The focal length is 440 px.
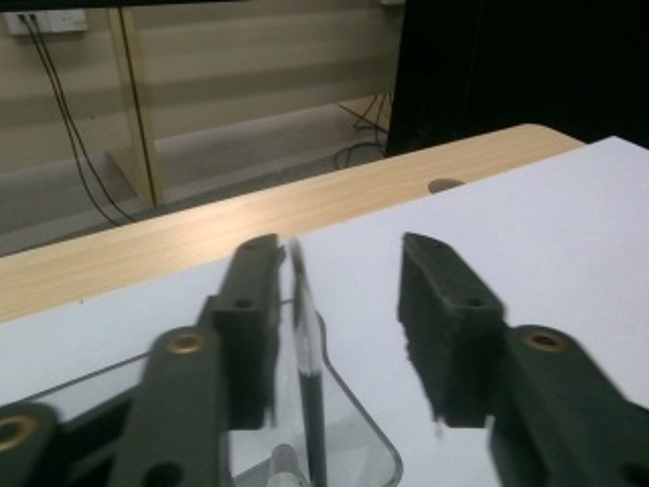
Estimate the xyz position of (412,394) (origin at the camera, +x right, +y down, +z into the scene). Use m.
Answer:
(0.047, 0.081, 0.240)

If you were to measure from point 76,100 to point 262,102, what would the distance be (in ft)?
1.970

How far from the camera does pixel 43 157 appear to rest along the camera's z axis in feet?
3.820

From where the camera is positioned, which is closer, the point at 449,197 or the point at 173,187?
the point at 449,197

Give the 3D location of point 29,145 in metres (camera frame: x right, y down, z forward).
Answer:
(-0.791, -0.264, 1.127)

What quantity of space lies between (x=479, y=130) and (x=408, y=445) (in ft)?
4.448

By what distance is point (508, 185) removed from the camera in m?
0.433

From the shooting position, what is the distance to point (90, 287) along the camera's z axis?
30.8 centimetres

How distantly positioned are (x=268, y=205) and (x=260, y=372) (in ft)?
1.111

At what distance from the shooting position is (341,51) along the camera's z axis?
1.604m

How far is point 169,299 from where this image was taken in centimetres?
27.5

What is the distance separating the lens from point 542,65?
1156 mm

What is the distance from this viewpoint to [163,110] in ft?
4.340

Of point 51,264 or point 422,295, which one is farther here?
point 51,264

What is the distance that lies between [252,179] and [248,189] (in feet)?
0.267

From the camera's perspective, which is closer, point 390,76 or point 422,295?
point 422,295

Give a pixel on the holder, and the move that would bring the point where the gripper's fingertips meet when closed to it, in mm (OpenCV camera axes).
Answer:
(355, 447), offset (5, 47, 4)

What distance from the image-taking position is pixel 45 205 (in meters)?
1.335

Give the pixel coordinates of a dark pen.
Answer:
(305, 356)
